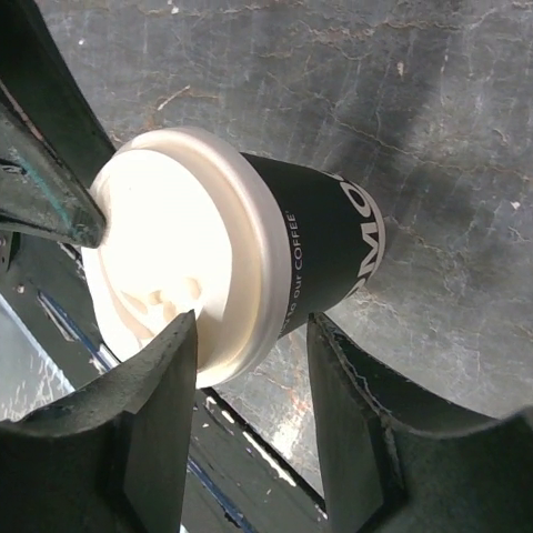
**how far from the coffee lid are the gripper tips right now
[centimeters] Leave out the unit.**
2.9

